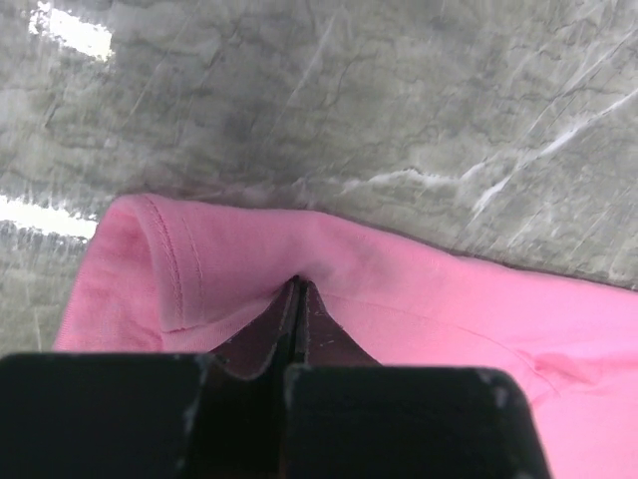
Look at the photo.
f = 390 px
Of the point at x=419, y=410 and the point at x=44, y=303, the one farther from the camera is the point at x=44, y=303.
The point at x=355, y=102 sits 5.2 inches from the camera.
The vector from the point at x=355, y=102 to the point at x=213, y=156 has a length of 2.0 inches.
